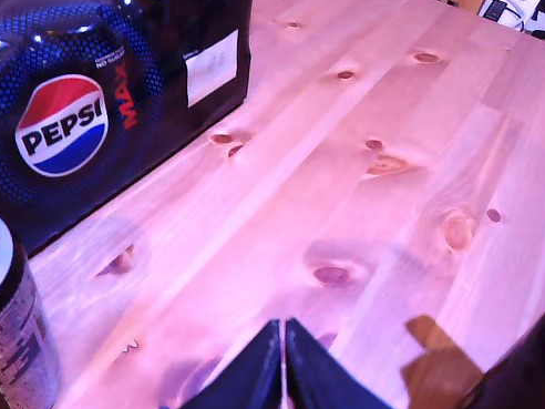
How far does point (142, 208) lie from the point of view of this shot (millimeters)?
339

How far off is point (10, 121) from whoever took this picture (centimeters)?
24.5

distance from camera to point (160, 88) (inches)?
13.0

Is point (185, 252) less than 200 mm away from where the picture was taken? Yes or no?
No

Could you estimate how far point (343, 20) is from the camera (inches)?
22.9

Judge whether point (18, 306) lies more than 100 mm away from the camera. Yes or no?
Yes

